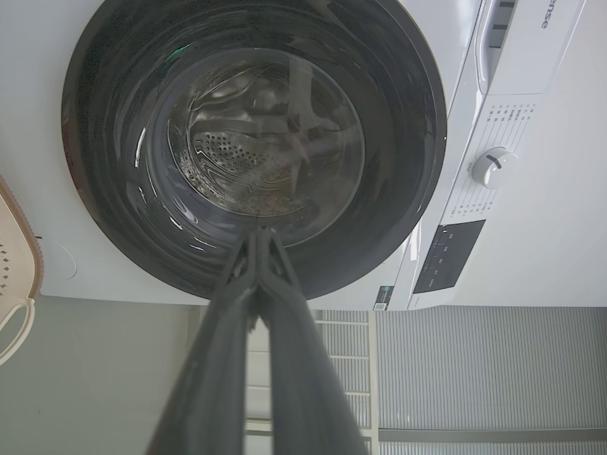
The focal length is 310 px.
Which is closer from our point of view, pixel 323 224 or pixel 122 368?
pixel 323 224

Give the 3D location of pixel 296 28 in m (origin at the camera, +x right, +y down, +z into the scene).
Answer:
(-0.008, -0.221, 0.337)

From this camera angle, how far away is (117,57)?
1.054ft

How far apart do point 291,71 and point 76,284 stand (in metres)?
0.56

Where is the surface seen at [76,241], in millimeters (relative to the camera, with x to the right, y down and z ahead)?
(-399, 26, 498)

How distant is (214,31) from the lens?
1.092ft

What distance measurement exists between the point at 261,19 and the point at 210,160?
0.723 ft

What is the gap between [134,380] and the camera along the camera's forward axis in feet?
3.45

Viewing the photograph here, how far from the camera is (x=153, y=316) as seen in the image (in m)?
1.21

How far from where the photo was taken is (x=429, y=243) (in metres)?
0.55

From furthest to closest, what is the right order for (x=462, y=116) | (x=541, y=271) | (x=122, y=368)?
(x=122, y=368) → (x=541, y=271) → (x=462, y=116)

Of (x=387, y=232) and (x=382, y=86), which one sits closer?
(x=382, y=86)

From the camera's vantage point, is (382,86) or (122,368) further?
(122,368)

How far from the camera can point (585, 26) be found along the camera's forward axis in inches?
15.08

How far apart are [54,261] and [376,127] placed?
598mm

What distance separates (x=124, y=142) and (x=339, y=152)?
29.9cm

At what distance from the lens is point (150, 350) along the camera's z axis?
1.19m

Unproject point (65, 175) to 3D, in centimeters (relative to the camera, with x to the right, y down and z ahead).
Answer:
(-36.3, -7.8, 42.7)

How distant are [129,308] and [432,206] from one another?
97.8 cm

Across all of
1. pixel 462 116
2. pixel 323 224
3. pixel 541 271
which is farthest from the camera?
pixel 541 271

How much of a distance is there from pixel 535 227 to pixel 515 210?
0.07 meters

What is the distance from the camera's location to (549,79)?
416mm

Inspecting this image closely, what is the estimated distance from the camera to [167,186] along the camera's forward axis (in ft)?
1.54
